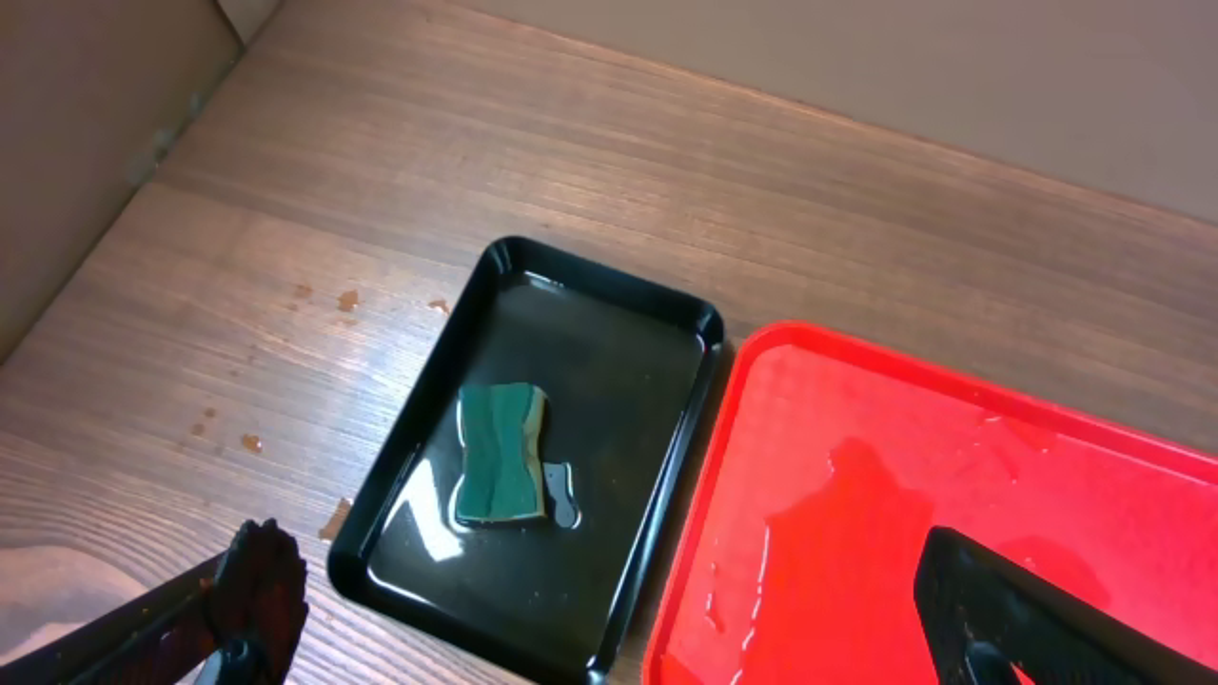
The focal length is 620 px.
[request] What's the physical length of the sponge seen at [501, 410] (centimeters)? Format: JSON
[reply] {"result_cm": 9.1}
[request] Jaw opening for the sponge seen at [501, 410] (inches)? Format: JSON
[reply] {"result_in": 1.9}
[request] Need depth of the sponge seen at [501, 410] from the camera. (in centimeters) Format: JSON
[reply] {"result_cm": 42.4}
